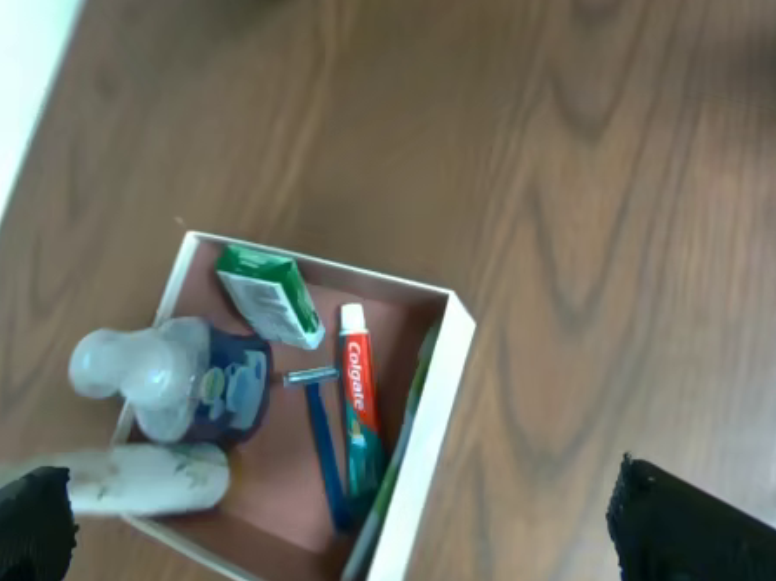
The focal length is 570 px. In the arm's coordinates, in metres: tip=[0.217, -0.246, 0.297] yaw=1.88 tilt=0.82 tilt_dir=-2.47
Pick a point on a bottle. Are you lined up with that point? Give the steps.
Bottle: pixel (188, 371)
Spot straight below the gripper: (491, 475)
Offset right in the picture ≈ -0.165 m
Offset up in the picture ≈ 0.060 m
Picture right, in the arm's axes = (cos(yaw), sin(yaw)) = (cos(1.88), sin(1.88)) = (-0.304, 0.953)
Picture up, in the arm's axes = (-sin(yaw), cos(yaw)) = (-0.953, -0.304)
Move = offset right · picture right + offset up · picture up = -0.165 · (-0.304, 0.953) + 0.060 · (-0.953, -0.304) = (-0.007, -0.175) m
New position = tip + move = (0.217, -0.246) + (-0.007, -0.175) = (0.210, -0.421) m
Length of the move = √((-0.007)² + (-0.175)²) = 0.175 m
Lined up (within 0.02 m)? 0.175 ≥ 0.02, so no
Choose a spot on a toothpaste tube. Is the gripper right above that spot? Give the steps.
Toothpaste tube: pixel (357, 378)
Spot straight below the gripper: (491, 475)
Offset right in the picture ≈ -0.085 m
Offset up in the picture ≈ 0.065 m
Picture right, in the arm's axes = (cos(yaw), sin(yaw)) = (cos(1.88), sin(1.88)) = (-0.304, 0.953)
Picture up, in the arm's axes = (-sin(yaw), cos(yaw)) = (-0.953, -0.304)
Move = offset right · picture right + offset up · picture up = -0.085 · (-0.304, 0.953) + 0.065 · (-0.953, -0.304) = (-0.036, -0.101) m
New position = tip + move = (0.217, -0.246) + (-0.036, -0.101) = (0.181, -0.347) m
Length of the move = √((-0.036)² + (-0.101)²) = 0.107 m
Lined up (within 0.02 m)? 0.107 ≥ 0.02, so no
